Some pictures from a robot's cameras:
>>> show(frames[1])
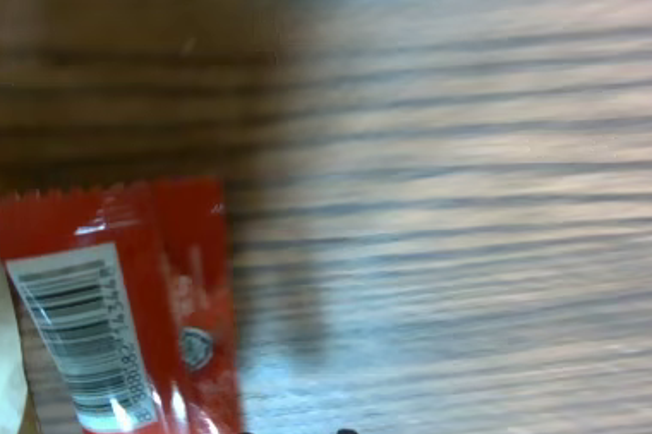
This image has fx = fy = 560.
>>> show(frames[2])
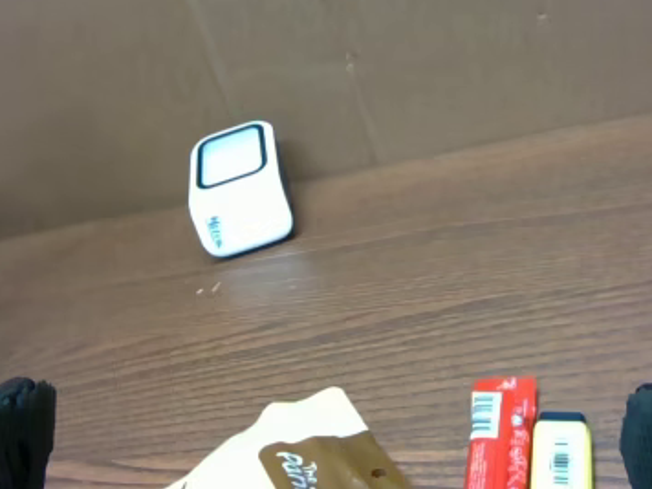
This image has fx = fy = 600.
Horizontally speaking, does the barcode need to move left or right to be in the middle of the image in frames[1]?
Right.
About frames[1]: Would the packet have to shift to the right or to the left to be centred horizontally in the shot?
Right.
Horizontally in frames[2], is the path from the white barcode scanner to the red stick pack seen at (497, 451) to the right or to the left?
Right.
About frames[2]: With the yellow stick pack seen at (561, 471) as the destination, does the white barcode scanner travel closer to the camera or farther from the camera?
Closer.
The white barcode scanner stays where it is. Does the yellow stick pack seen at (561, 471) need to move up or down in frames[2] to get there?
Up.
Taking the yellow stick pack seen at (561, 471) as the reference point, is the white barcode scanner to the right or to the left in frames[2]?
Left.
